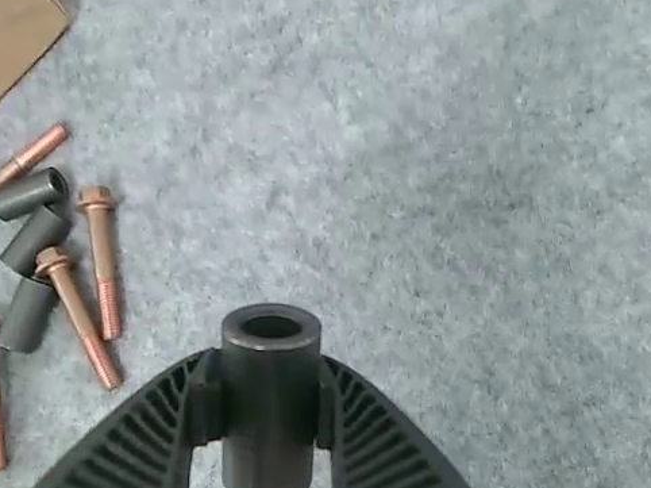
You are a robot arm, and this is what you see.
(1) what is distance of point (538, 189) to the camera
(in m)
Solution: 0.27
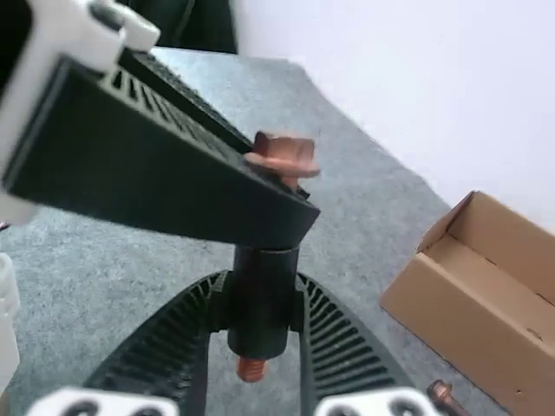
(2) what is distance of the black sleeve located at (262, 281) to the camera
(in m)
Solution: 0.12
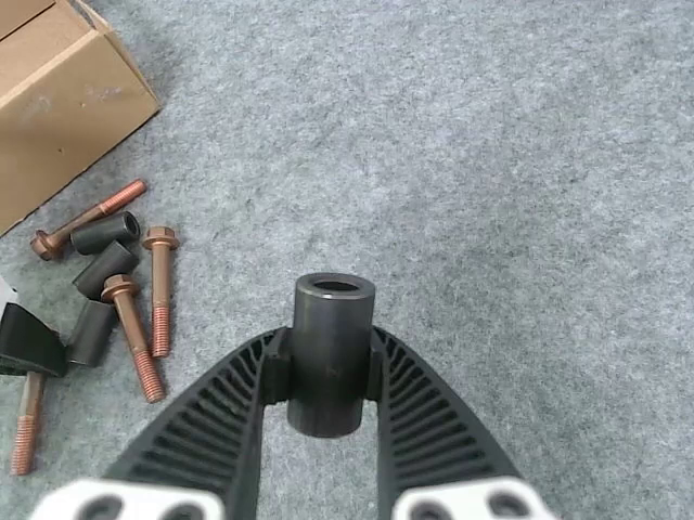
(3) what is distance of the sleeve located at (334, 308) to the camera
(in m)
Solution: 0.11
